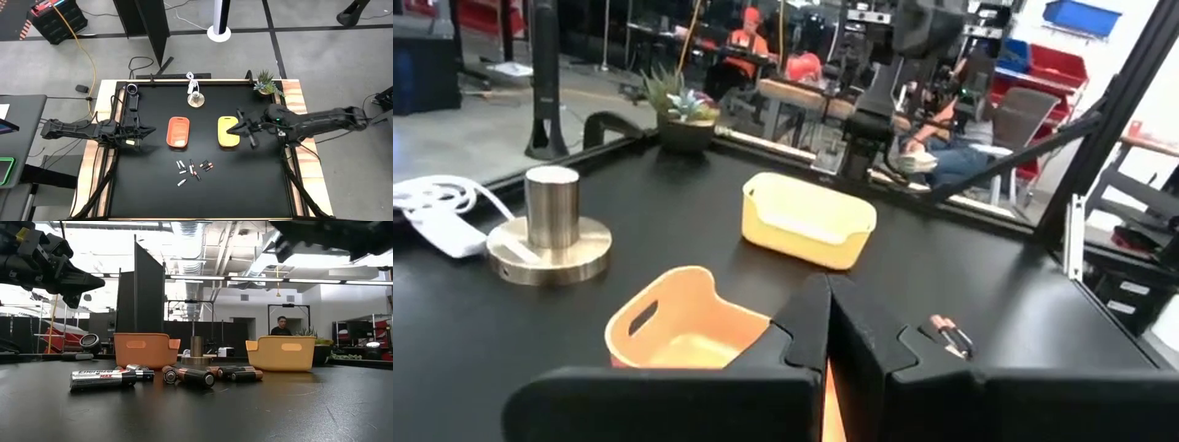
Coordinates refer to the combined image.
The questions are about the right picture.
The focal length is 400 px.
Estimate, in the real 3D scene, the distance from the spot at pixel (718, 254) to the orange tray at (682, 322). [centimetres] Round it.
15cm

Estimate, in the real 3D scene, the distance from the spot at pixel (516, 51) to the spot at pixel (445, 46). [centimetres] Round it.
157cm

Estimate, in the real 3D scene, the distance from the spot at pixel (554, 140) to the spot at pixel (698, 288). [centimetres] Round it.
273cm

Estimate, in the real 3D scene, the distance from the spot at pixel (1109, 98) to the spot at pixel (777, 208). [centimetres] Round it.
54cm

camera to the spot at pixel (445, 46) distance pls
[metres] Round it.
2.68m

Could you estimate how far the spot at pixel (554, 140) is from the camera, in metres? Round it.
2.53m

